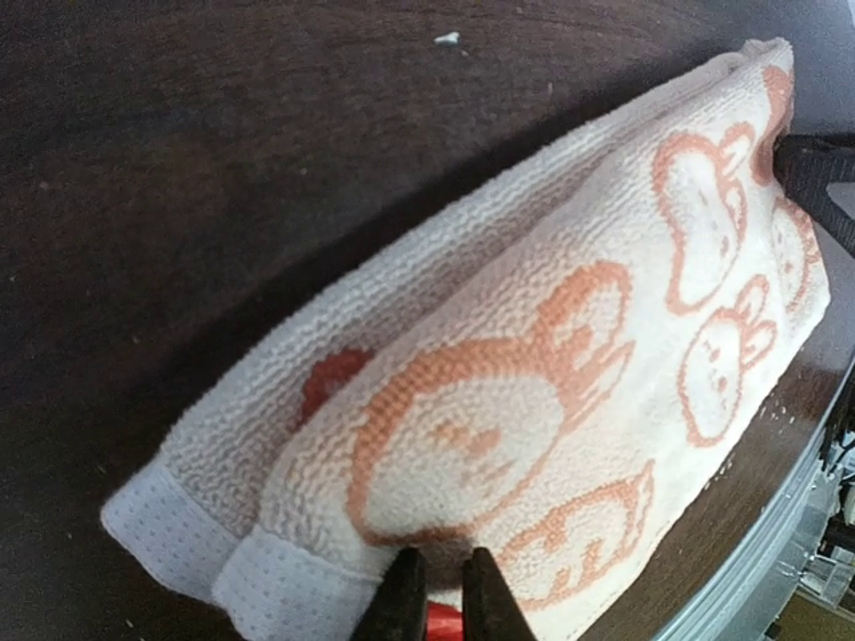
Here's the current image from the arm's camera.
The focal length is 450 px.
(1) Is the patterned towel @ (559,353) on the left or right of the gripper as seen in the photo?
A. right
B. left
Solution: A.
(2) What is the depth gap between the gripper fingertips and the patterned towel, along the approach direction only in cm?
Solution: 1.2 cm
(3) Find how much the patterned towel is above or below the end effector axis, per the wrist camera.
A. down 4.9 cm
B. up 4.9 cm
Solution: B.
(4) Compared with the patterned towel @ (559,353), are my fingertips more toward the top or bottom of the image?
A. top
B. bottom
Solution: B.
